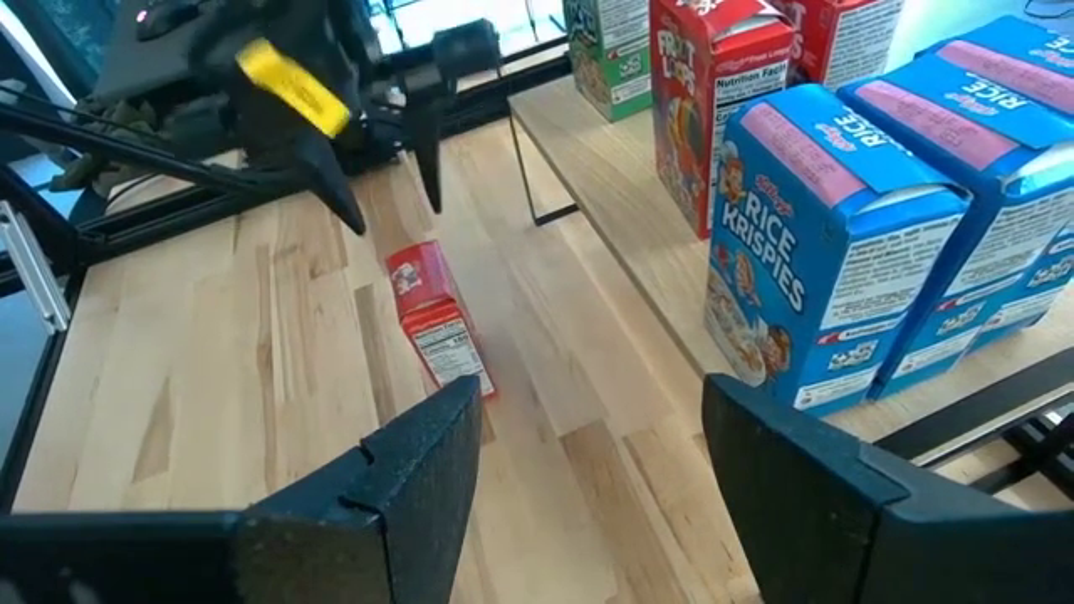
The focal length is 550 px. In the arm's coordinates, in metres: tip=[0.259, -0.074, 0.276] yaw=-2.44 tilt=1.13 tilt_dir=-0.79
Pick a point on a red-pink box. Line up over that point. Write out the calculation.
Red-pink box: at (438, 316)
Where the gripper would land: below the picture
Error right in the picture ~ -0.113 m
Error up in the picture ~ 0.185 m
Picture right, in the arm's axes = (cos(yaw), sin(yaw)) = (cos(-2.44), sin(-2.44)) = (-0.764, -0.645)
Picture up, in the arm's axes = (-sin(yaw), cos(yaw)) = (0.645, -0.764)
Move = error right * picture right + error up * picture up = -0.113 * (-0.764, -0.645) + 0.185 * (0.645, -0.764) = (0.206, -0.068) m
New position = tip + move = (0.259, -0.074) + (0.206, -0.068) = (0.465, -0.142) m
Distance to move = sqrt(0.206**2 + (-0.068)**2) = 0.217 m
Lined up before the move (within 0.02 m)? 0.217 >= 0.02, so no
